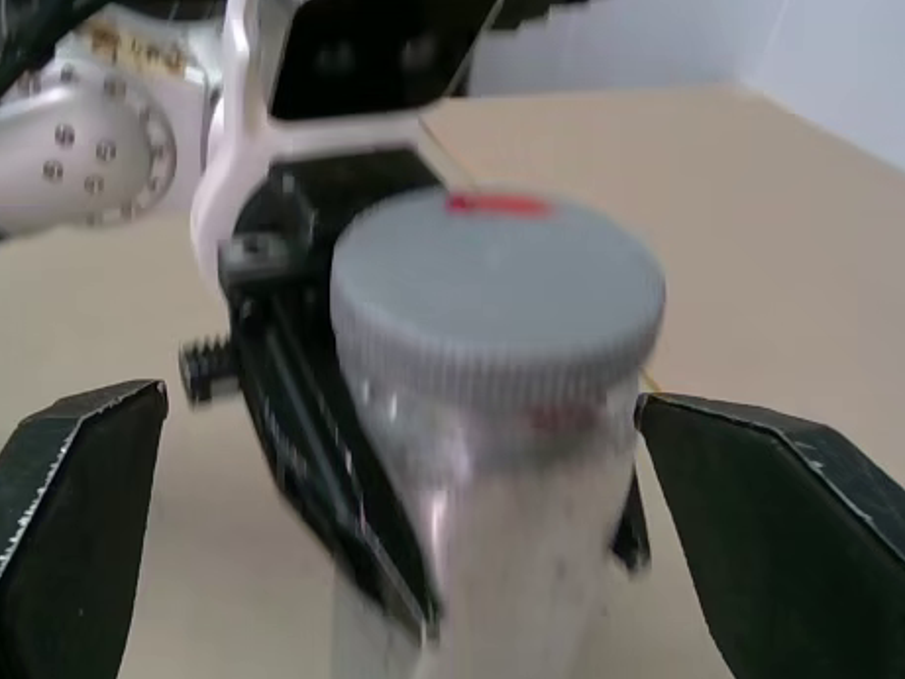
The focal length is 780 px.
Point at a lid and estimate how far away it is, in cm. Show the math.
Pixel: (470, 299)
Opposite edges: (330, 290), (663, 311)
Size in pixels = √((663 - 330)² + (311 - 290)²) = 334 px
Real size ≈ 4.5 cm
Distance from the camera = focal length × real size / size in pixels = 780 × 4.5 / 334 = 10.5 cm
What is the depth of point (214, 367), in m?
0.164
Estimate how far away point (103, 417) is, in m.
0.080
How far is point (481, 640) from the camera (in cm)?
12.5
